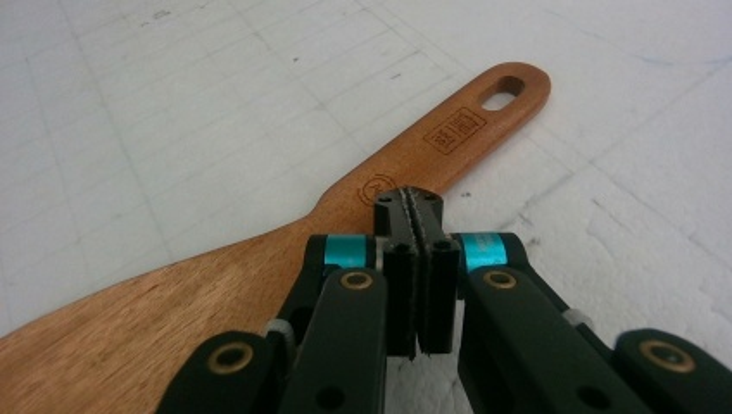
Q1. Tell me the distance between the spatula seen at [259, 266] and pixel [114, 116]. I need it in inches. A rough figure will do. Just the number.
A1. 4

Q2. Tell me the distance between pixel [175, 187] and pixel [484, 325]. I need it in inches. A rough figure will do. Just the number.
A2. 4

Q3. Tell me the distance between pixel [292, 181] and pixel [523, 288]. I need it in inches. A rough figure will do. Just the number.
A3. 3

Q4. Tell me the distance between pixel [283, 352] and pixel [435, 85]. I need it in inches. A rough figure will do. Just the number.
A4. 4

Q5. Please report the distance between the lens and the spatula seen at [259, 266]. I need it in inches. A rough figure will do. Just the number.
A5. 4

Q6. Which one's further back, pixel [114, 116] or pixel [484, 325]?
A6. pixel [114, 116]

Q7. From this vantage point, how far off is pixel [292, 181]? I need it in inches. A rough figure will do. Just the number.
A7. 5

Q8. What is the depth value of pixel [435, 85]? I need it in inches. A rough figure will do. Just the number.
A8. 6

